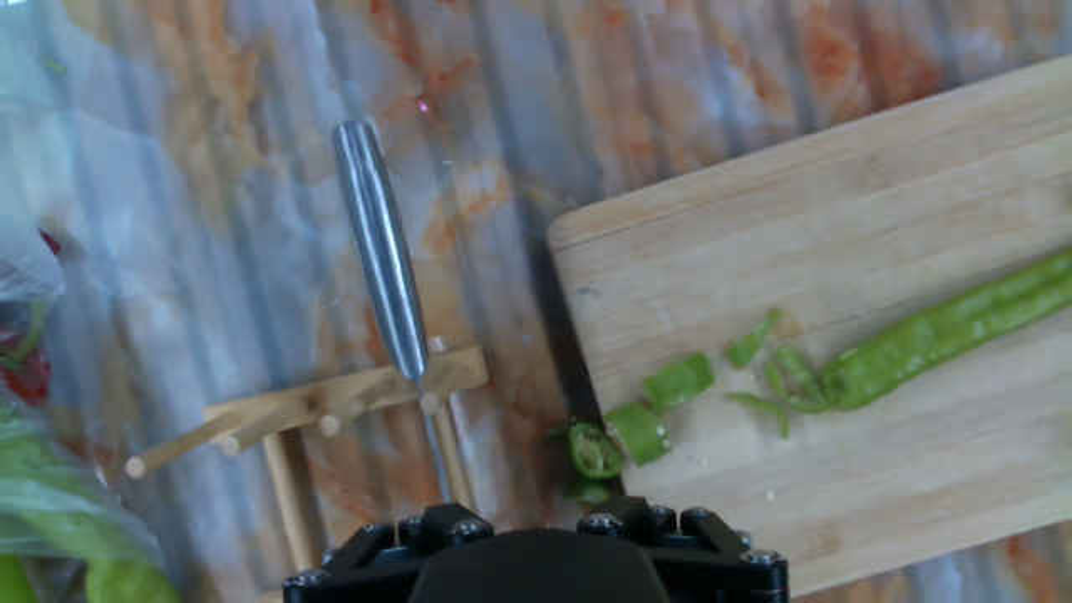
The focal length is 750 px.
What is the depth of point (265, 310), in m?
0.434
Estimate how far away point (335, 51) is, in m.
0.424
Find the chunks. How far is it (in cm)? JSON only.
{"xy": [637, 426], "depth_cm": 39.5}
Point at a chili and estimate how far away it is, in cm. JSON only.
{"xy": [938, 335], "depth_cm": 37.6}
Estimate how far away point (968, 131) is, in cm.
39.4
